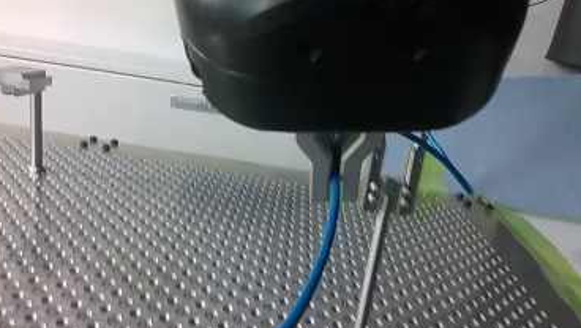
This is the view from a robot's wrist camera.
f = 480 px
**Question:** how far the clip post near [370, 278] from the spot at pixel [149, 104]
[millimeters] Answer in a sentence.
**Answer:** The distance is about 946 millimeters.

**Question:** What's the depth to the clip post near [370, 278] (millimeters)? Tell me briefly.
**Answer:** 298 millimeters.

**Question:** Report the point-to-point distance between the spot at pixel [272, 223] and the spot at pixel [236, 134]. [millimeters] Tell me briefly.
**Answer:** Around 671 millimeters, point to point.

